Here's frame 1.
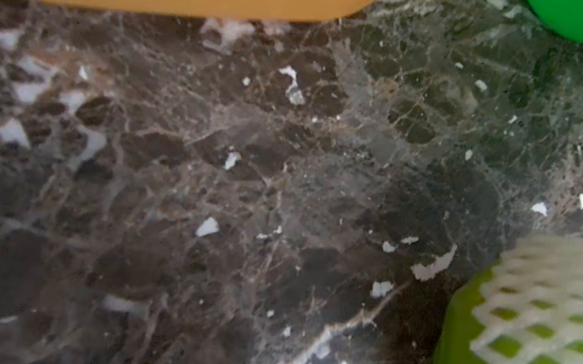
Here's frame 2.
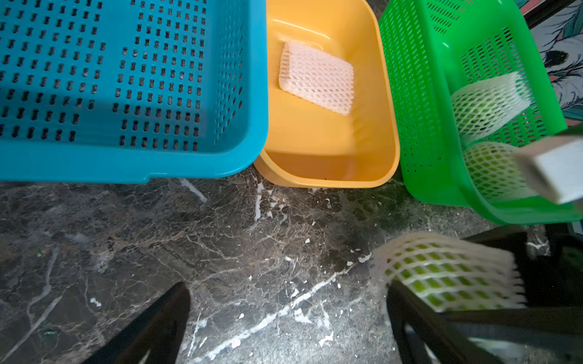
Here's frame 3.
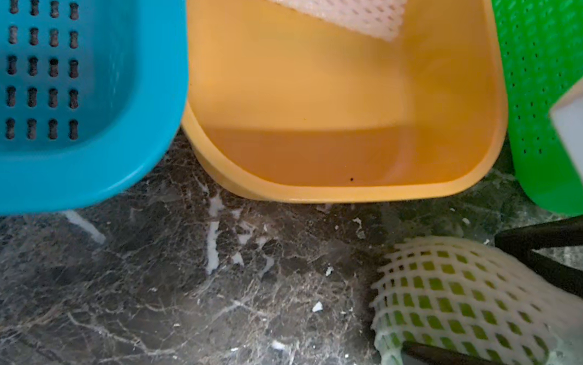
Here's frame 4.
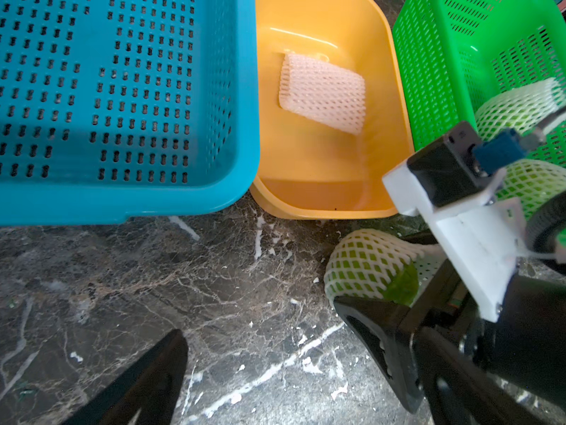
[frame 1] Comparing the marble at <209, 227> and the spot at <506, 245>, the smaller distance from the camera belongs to the marble at <209, 227>.
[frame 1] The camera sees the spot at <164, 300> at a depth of 13.5 centimeters.
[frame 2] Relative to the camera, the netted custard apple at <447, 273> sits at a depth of 14.0 centimeters.
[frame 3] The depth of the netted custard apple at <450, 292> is 17.3 centimeters.
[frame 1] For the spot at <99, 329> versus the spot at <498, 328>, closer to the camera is the spot at <498, 328>.
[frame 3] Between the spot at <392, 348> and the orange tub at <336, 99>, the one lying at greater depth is the orange tub at <336, 99>.
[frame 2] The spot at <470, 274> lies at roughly 13.8 centimeters from the camera.
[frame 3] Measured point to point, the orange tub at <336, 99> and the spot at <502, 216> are 14.1 centimeters apart.
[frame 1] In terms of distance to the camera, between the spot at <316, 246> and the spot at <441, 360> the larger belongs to the spot at <316, 246>.
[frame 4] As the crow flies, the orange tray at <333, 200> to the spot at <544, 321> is 17.7 centimeters.
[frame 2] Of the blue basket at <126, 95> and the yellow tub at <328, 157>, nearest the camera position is the blue basket.
